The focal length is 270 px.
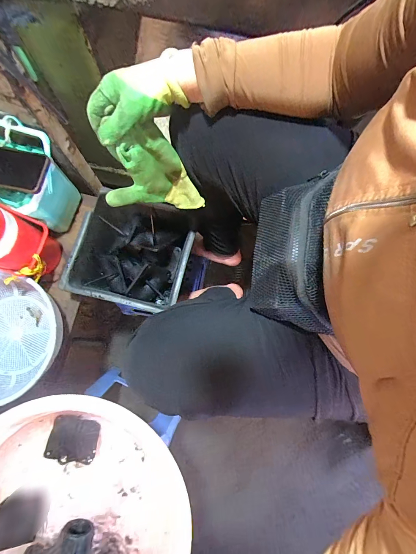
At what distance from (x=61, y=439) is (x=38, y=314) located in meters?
0.27

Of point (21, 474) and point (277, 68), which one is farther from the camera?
point (21, 474)

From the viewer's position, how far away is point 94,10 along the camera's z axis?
1.645 feet

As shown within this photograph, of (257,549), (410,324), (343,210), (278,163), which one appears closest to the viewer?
(410,324)

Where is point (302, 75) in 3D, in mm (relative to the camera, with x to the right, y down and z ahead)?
(112, -239, 324)

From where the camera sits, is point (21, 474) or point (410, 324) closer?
point (410, 324)

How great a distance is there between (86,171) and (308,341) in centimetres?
64.0

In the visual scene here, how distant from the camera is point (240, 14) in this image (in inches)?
17.76

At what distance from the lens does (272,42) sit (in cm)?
32.1

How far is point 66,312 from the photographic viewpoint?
639 millimetres

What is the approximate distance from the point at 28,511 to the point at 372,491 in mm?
1017

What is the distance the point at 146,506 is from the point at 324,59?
2.586ft

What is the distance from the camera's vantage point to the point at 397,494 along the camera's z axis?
0.419ft

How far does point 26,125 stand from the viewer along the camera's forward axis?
0.50 m

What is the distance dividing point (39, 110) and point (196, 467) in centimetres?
112.6

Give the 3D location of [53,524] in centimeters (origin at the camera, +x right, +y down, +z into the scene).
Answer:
(-28.7, 46.1, 50.7)

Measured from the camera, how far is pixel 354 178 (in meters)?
0.23

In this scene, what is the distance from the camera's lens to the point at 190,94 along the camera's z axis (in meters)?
0.34

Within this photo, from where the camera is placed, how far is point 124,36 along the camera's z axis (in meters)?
0.58

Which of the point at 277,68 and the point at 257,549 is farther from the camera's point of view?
the point at 257,549

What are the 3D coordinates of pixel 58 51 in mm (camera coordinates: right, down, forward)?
(-338, -512, 619)

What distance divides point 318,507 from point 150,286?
0.99 m

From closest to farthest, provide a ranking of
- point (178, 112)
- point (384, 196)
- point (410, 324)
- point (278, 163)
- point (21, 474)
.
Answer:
point (410, 324) < point (384, 196) < point (178, 112) < point (278, 163) < point (21, 474)
